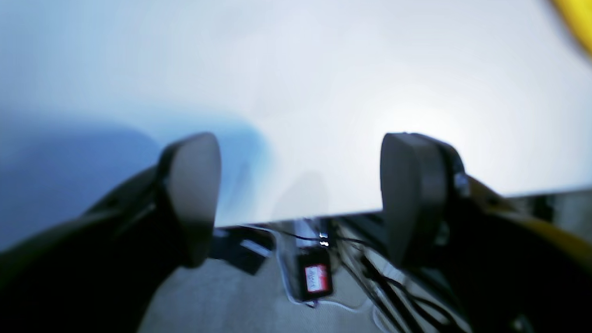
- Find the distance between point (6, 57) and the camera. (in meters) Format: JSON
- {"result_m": 0.147}
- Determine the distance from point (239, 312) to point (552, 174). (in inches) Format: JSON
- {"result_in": 36.0}
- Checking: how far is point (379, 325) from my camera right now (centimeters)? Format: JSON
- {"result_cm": 105.7}
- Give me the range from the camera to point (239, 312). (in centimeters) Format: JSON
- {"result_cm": 94.8}
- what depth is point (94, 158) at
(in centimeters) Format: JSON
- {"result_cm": 16.1}
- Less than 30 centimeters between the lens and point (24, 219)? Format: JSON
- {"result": true}
